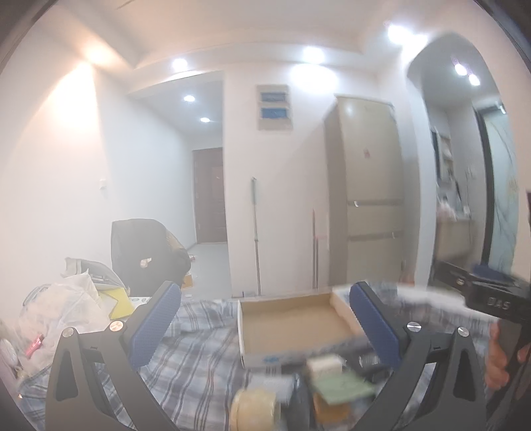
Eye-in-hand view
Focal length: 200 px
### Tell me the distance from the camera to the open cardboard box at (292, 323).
0.42 m.

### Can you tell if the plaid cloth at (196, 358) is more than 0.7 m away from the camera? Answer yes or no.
No.

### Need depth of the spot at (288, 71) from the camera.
1.66 m.

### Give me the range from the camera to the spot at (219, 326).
0.42 m.

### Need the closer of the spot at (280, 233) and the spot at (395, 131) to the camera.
The spot at (395, 131).

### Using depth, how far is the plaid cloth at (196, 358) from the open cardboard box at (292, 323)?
0.22 m.

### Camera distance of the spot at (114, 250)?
1.24 m.

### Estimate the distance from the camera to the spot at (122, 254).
1.24 m.

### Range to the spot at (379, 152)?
1.28 m.

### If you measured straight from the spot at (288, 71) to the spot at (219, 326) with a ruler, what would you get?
2.22 m.

